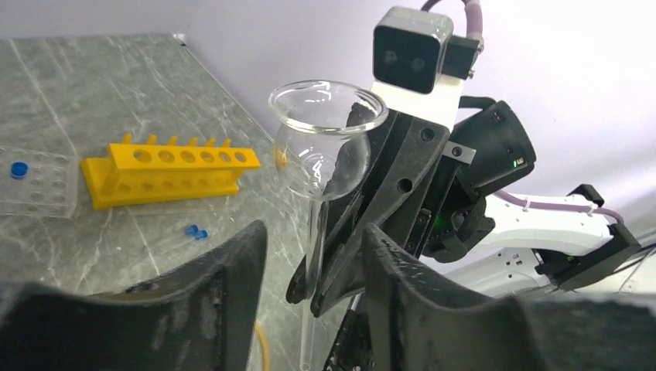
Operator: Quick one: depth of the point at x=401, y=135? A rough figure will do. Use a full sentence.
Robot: The point at x=401, y=135 has a depth from the camera of 20 centimeters.
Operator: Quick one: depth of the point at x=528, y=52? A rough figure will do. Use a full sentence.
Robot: The distance from the camera to the point at x=528, y=52 is 60 centimeters.
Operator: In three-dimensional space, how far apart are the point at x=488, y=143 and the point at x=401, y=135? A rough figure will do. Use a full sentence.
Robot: The estimated distance from the point at x=401, y=135 to the point at x=488, y=143 is 10 centimeters.
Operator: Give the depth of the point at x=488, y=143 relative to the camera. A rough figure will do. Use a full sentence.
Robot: Looking through the camera, the point at x=488, y=143 is about 26 centimeters away.
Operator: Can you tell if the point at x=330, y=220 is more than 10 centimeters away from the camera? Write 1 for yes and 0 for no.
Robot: 1
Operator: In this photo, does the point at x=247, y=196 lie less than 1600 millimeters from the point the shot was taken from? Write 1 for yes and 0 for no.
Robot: 1
